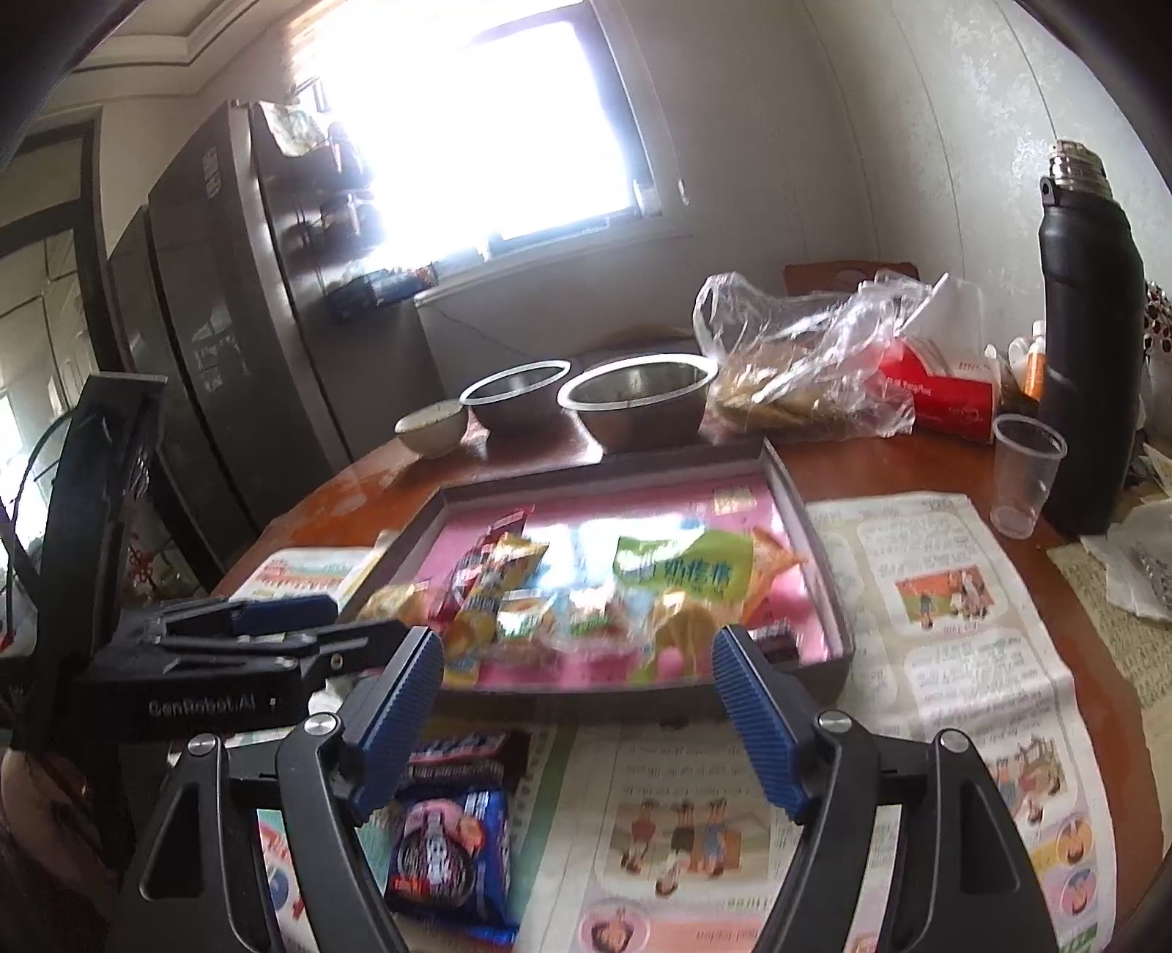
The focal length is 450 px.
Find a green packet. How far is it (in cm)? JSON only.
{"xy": [710, 564], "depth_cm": 22.8}
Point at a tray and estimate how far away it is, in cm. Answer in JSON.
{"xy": [734, 484], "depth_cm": 35.1}
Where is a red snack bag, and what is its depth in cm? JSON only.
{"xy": [469, 567], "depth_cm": 29.5}
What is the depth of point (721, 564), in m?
0.227
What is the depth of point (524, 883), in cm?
14.2
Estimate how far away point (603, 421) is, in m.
0.430
